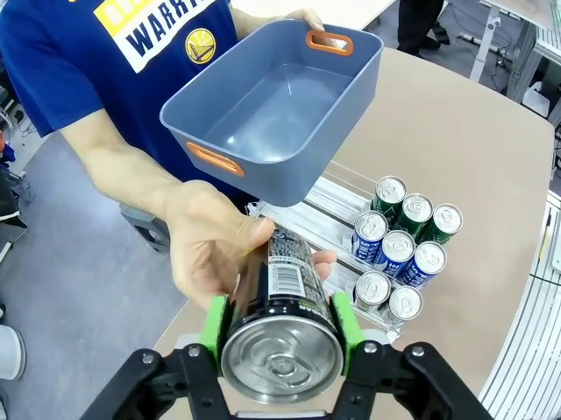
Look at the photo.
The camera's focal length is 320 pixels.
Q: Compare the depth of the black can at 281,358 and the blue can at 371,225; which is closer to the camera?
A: the black can
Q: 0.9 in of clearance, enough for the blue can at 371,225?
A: no
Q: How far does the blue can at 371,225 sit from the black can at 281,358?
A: Just about 39.5 cm.
